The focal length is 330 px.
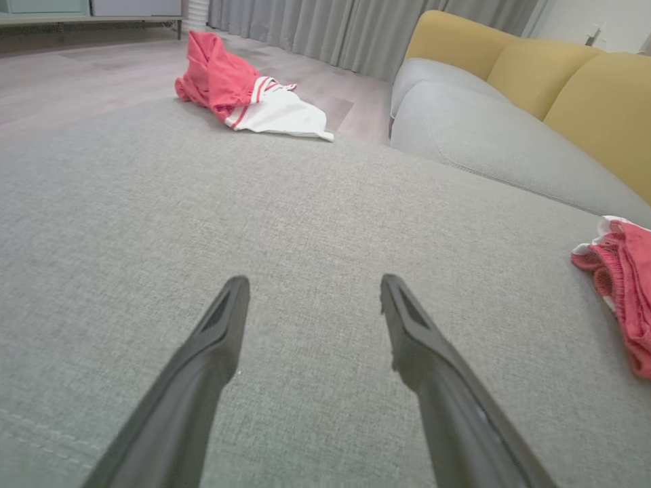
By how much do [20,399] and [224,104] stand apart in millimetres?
319

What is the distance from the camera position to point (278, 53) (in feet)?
10.667

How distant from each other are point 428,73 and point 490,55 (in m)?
1.111

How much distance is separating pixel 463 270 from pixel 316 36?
12.387 feet

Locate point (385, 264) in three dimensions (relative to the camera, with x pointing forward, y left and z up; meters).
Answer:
(0.239, -0.043, -0.015)

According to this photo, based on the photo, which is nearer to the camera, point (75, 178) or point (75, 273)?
point (75, 273)

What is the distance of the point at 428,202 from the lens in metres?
0.330

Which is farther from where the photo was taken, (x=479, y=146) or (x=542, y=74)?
(x=542, y=74)

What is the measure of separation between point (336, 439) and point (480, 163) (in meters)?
0.638

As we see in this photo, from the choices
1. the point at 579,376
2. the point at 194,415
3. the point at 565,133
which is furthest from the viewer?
the point at 565,133

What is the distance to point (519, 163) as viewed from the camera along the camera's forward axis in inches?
27.01

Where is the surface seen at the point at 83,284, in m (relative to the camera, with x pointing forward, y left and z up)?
(0.176, 0.134, -0.022)

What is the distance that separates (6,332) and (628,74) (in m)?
1.587

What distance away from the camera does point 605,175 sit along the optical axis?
0.821 meters

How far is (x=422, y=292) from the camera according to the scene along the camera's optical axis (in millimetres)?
226

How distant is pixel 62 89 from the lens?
1299 millimetres

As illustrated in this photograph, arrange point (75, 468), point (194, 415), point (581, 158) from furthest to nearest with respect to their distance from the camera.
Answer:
point (581, 158) → point (75, 468) → point (194, 415)

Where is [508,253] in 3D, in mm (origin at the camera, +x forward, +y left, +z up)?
(287, -157, -9)

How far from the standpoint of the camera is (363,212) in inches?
11.23

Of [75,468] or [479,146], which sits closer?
[75,468]

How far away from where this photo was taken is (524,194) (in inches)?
17.25

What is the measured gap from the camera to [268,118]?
39.3 cm

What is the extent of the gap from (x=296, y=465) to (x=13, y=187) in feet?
0.861
